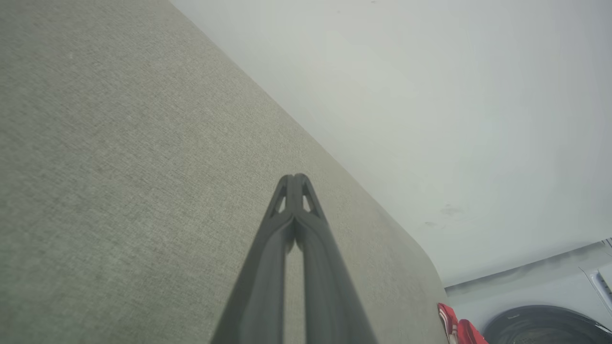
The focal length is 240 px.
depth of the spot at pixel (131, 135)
19.1 cm

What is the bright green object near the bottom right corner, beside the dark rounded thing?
The object beside the dark rounded thing is red with some white, not green, and it's not clear what it is.

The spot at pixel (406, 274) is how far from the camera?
43.0 cm

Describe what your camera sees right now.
A plain, greyish-beige textured surface fills much of the view, with a white surface running diagonally beyond it. Your grey gripper fingers reach up from the bottom and come together at their tips. In the lower right corner, a red and white item and a dark rounded object are partly visible.

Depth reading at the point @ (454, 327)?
46.8 cm

